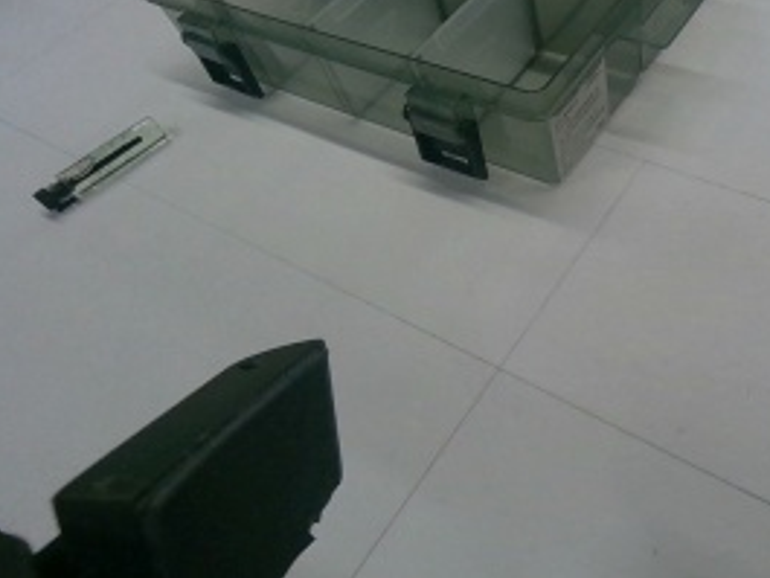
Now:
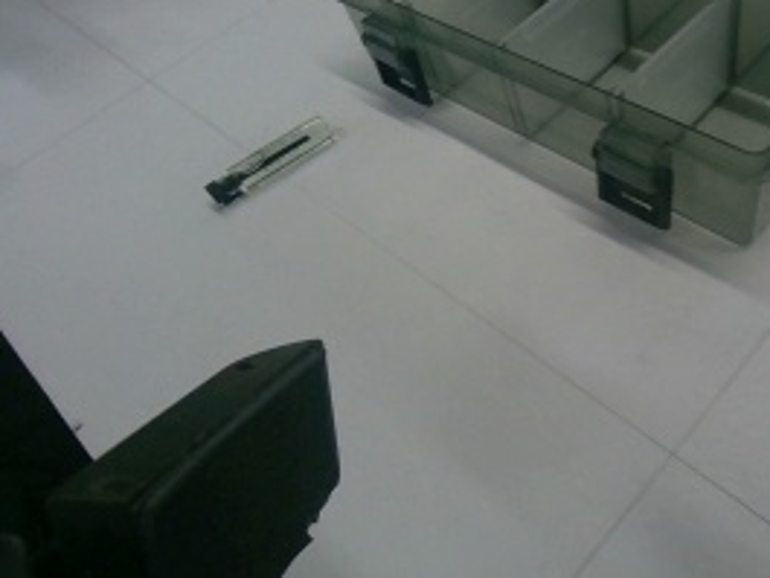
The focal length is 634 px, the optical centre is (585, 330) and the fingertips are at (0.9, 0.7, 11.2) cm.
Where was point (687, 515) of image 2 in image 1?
[514, 417]
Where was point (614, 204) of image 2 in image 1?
[436, 163]
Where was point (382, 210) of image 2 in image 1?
[221, 198]
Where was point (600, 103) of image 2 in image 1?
[401, 67]
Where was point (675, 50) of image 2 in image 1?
[470, 16]
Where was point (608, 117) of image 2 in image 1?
[412, 80]
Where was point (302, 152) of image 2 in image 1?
[136, 153]
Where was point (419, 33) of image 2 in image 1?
[236, 25]
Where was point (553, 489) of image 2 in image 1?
[394, 416]
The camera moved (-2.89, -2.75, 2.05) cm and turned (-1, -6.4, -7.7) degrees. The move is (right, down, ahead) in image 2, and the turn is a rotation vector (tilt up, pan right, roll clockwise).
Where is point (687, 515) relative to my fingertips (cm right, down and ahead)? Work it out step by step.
Match in image 1: (514, 417)
Lens distortion: small
Without the rotation = (514, 417) rotated by (1, 6.4, 7.7) degrees = (575, 400)
Disparity in y = 400 - 515 = -115 px
Pixels from centre = 400 - 330 = 70 px
Depth = (focal length * move down - pixels from centre * move ahead) / disparity = (634 * (-2.75) - 70 * 2.05) / (-115) = (-1743.5 - 143.5) / (-115) = -1887 / (-115) = 16.4 cm
Right of the camera = (x - centre x) * depth / focal length = (687 - 585) * 16.4 / 634 = 2.6 cm
Down from the camera = (y - centre y) * depth / focal length = (515 - 330) * 16.4 / 634 = 4.8 cm
Offset = (right, down, depth) - fingertips = (2.6, 4.8, 16.4) - (0.9, 0.7, 11.2) = (1.7, 4.1, 5.2) cm
Between the fingers? no
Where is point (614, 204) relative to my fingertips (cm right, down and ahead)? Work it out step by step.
Match in image 1: (436, 163)
Lens distortion: small
Without the rotation = (436, 163) rotated by (1, 6.4, 7.7) degrees = (532, 141)
Disparity in x = 532 - 614 = -82 px
Pixels from centre = 532 - 585 = -53 px
Depth = (focal length * move right - pixels from centre * move ahead) / disparity = (634 * (-2.89) - (-53) * 2.05) / (-82) = (-1832.26 - (-108.65)) / (-82) = -1723.61 / (-82) = 21.0 cm
Right of the camera = (x - centre x) * depth / focal length = (614 - 585) * 21.0 / 634 = 1.0 cm
Down from the camera = (y - centre y) * depth / focal length = (204 - 330) * 21.0 / 634 = -4.2 cm
Offset = (right, down, depth) - fingertips = (1.0, -4.2, 21.0) - (0.9, 0.7, 11.2) = (0.1, -4.9, 9.8) cm
Between the fingers? no
